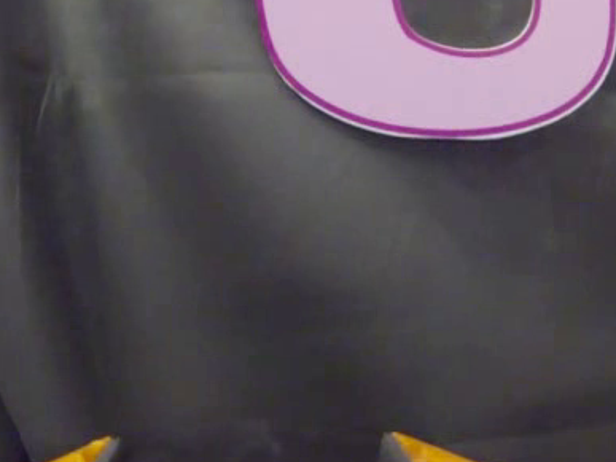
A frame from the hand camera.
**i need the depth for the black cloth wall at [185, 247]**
~14.5 inches.

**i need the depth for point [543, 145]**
~13.0 inches.

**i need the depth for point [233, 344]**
~15.5 inches.

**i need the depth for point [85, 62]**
~12.8 inches.

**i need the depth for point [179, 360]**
~15.5 inches.

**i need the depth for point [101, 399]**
~15.5 inches.

